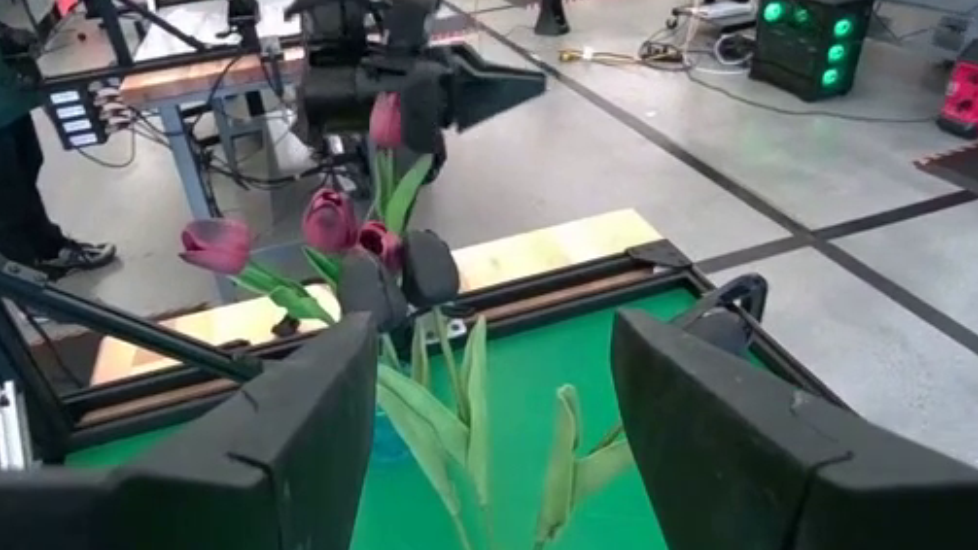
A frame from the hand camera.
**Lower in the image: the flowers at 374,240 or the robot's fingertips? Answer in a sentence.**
The robot's fingertips are lower in the image.

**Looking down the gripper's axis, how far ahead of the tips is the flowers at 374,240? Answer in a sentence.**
In the pointing direction, the distance still to close between the jaws and the flowers at 374,240 is 25.0 centimeters.

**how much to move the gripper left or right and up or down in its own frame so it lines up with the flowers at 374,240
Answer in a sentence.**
To center the flowers at 374,240 on the tool axis, the gripper moves 4.3 centimeters left and 7.8 centimeters down.

